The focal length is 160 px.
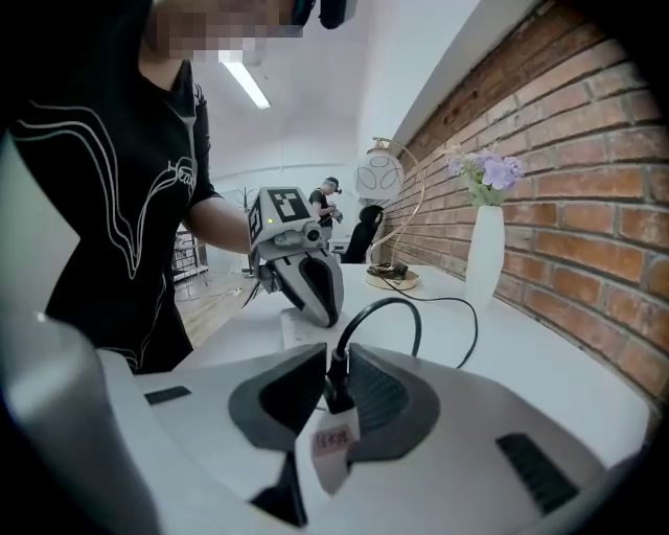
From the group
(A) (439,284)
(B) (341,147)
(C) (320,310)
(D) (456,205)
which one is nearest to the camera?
(C) (320,310)

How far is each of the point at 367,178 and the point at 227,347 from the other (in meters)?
0.42

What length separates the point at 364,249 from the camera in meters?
1.40

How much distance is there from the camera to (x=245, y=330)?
0.21 meters

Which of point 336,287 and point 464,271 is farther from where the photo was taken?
point 464,271

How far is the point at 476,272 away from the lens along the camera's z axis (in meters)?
0.26

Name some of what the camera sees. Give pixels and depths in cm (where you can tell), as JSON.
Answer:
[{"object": "white tag", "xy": [332, 440]}, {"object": "black plug", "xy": [338, 385], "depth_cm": 9.9}]

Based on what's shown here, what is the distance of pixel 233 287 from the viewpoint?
244.0cm

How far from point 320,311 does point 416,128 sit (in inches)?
36.99

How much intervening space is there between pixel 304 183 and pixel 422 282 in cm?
296.0

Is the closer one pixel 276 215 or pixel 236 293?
pixel 276 215

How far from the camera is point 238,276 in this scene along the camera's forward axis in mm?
3020

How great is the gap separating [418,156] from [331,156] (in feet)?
7.99

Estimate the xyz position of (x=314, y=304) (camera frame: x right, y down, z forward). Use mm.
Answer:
(-26, 44, 175)

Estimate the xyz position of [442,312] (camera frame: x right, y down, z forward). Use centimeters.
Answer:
(20.3, 9.1, 26.4)

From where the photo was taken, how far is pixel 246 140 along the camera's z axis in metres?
2.48

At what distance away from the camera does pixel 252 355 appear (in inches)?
6.37

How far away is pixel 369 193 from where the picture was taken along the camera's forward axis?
367mm
